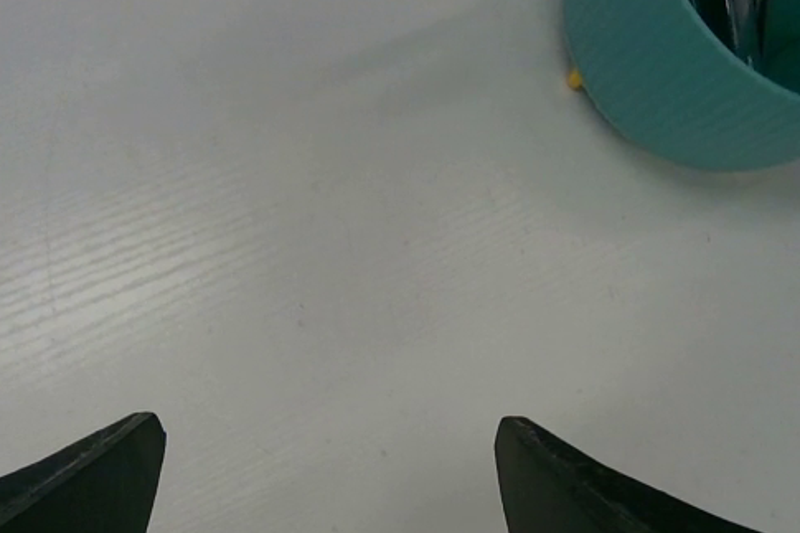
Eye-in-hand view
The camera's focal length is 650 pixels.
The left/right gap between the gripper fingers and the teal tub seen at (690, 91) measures 12.6 cm right.
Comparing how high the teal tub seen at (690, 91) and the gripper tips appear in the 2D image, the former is higher.
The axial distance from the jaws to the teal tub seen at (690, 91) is 13.7 cm.
